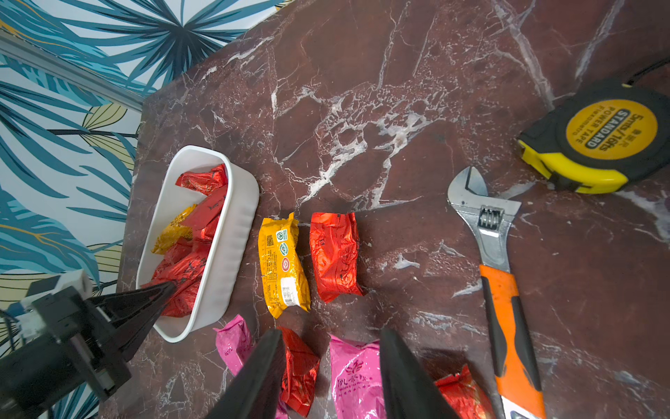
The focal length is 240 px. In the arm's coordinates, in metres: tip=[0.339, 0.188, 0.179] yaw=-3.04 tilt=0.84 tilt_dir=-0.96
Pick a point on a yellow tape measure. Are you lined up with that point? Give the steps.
Yellow tape measure: pixel (598, 143)
Where the gripper would land if lowered vertically: (409, 299)
Offset right in the picture ≈ 0.140 m
Offset up in the picture ≈ 0.105 m
Picture right, in the arm's axes = (cos(yaw), sin(yaw)) = (cos(-3.04), sin(-3.04)) = (-0.995, -0.101)
Picture up, in the arm's axes = (-sin(yaw), cos(yaw)) = (0.101, -0.995)
Move = offset right · picture right + offset up · picture up = 0.140 · (-0.995, -0.101) + 0.105 · (0.101, -0.995) = (-0.129, -0.119) m
Goal = tip + move = (0.339, 0.188) + (-0.129, -0.119) = (0.210, 0.069) m
Length of the move = √((-0.129)² + (-0.119)²) = 0.176 m
Lined up (within 0.02 m)? 0.176 ≥ 0.02, so no
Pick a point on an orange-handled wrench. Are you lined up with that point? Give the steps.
Orange-handled wrench: pixel (487, 213)
Where the gripper would land if lowered vertically: (409, 299)
Offset right in the picture ≈ 0.074 m
Offset up in the picture ≈ 0.072 m
Picture right, in the arm's axes = (cos(yaw), sin(yaw)) = (cos(-3.04), sin(-3.04)) = (-0.995, -0.101)
Picture up, in the arm's axes = (-sin(yaw), cos(yaw)) = (0.101, -0.995)
Move = offset right · picture right + offset up · picture up = 0.074 · (-0.995, -0.101) + 0.072 · (0.101, -0.995) = (-0.066, -0.079) m
Goal = tip + move = (0.339, 0.188) + (-0.066, -0.079) = (0.273, 0.109) m
Length of the move = √((-0.066)² + (-0.079)²) = 0.103 m
Lined up (within 0.02 m)? 0.103 ≥ 0.02, so no
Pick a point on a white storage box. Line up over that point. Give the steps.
White storage box: pixel (194, 159)
Where the gripper would land if lowered vertically: (409, 299)
Offset right in the picture ≈ -0.308 m
Offset up in the picture ≈ 0.183 m
Picture right, in the arm's axes = (cos(yaw), sin(yaw)) = (cos(-3.04), sin(-3.04)) = (-0.995, -0.101)
Picture up, in the arm's axes = (-sin(yaw), cos(yaw)) = (0.101, -0.995)
Move = offset right · picture right + offset up · picture up = -0.308 · (-0.995, -0.101) + 0.183 · (0.101, -0.995) = (0.325, -0.151) m
Goal = tip + move = (0.339, 0.188) + (0.325, -0.151) = (0.664, 0.037) m
Length of the move = √(0.325² + (-0.151)²) = 0.358 m
Lined up already (within 0.02 m)? 0.358 ≥ 0.02, so no
